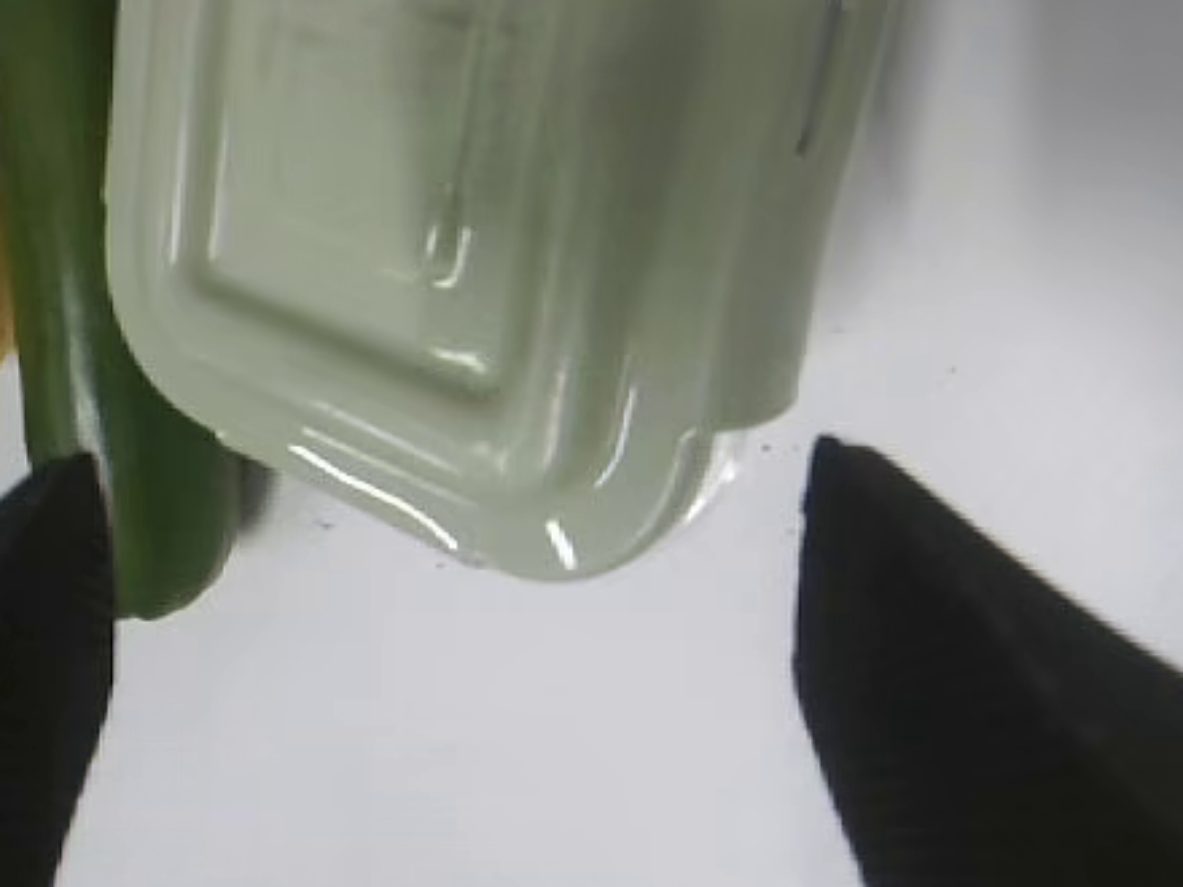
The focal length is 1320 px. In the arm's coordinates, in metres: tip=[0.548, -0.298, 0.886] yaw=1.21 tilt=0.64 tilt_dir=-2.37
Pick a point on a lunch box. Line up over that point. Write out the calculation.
Lunch box: pixel (485, 73)
Going straight down, the gripper lands at: (630, 433)
Error right in the picture ~ -0.018 m
Error up in the picture ~ 0.041 m
Picture right, in the arm's axes = (cos(yaw), sin(yaw)) = (cos(1.21), sin(1.21)) = (0.353, 0.936)
Picture up, in the arm's axes = (-sin(yaw), cos(yaw)) = (-0.936, 0.353)
Move = error right * picture right + error up * picture up = -0.018 * (0.353, 0.936) + 0.041 * (-0.936, 0.353) = (-0.045, -0.002) m
Target = tip + move = (0.548, -0.298) + (-0.045, -0.002) = (0.503, -0.300) m
Length of the move = sqrt((-0.045)**2 + (-0.002)**2) = 0.045 m
Already lined up (within 0.02 m)? 0.045 >= 0.02, so no
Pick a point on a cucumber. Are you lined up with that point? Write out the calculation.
Cucumber: pixel (55, 95)
Going straight down, the gripper lands at: (630, 433)
Error right in the picture ~ -0.124 m
Error up in the picture ~ 0.036 m
Picture right, in the arm's axes = (cos(yaw), sin(yaw)) = (cos(1.21), sin(1.21)) = (0.353, 0.936)
Picture up, in the arm's axes = (-sin(yaw), cos(yaw)) = (-0.936, 0.353)
Move = error right * picture right + error up * picture up = -0.124 * (0.353, 0.936) + 0.036 * (-0.936, 0.353) = (-0.077, -0.103) m
Target = tip + move = (0.548, -0.298) + (-0.077, -0.103) = (0.471, -0.401) m
Length of the move = sqrt((-0.077)**2 + (-0.103)**2) = 0.129 m
Lined up (within 0.02 m)? 0.129 >= 0.02, so no
